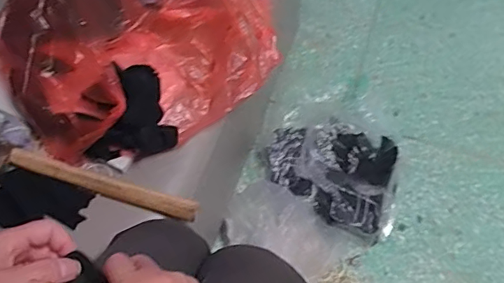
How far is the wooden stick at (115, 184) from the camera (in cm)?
67.9
